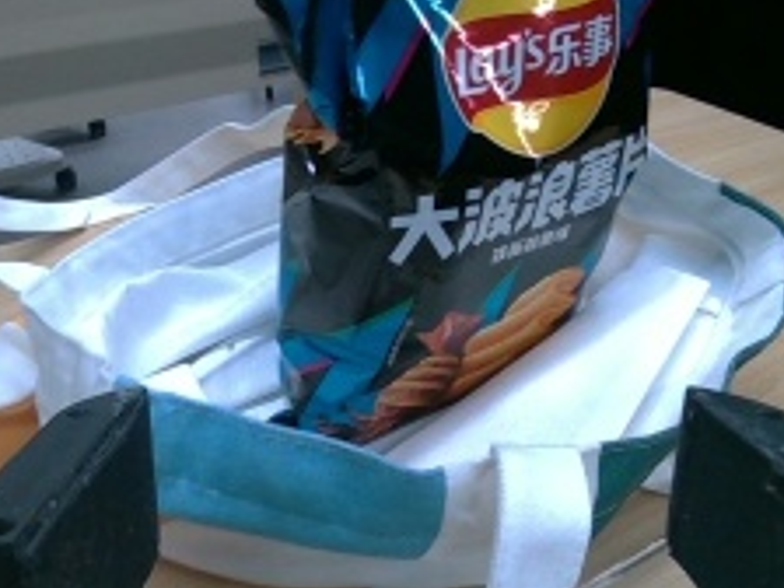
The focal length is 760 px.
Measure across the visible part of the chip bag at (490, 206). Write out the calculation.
True span ~ 11.6 cm
Endpoints: (285, 206), (614, 206)
Span in the image = 614 - 285 = 329 px
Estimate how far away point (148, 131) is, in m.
2.084
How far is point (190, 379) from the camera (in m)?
0.328
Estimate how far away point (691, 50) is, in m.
1.439
